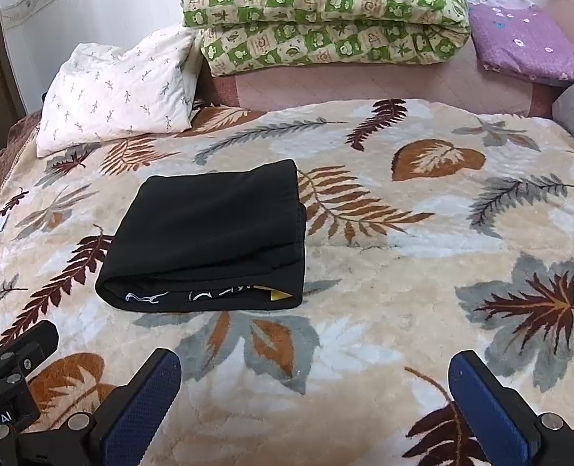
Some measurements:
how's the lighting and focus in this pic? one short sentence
it's evenly lit and mostly in focus.
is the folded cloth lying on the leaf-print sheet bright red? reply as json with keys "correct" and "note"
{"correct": false, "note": "the folded cloth on the sheet is black, not red"}
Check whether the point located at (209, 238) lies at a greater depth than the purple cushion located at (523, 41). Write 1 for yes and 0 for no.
0
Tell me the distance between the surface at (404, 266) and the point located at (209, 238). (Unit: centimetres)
About 16.6 centimetres
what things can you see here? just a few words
folded garment, leaf-print bedsheet, pillows, rolled green quilt, gripper fingers
